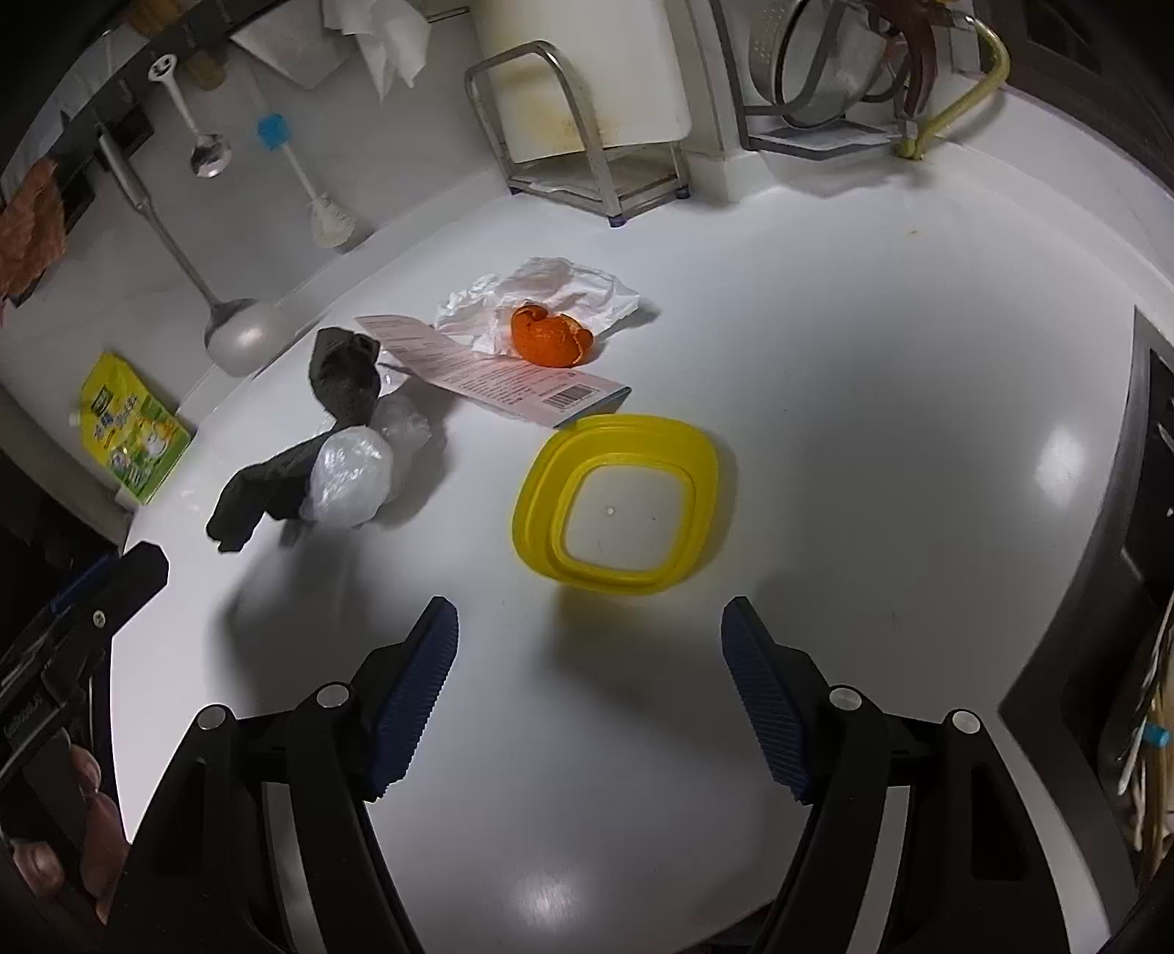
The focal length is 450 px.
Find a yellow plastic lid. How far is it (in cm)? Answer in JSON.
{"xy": [596, 442], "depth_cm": 18.4}
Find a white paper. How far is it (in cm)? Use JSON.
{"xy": [478, 312], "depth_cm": 22.0}
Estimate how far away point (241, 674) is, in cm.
18.6
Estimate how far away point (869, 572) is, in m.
0.14
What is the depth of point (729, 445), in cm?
17.7
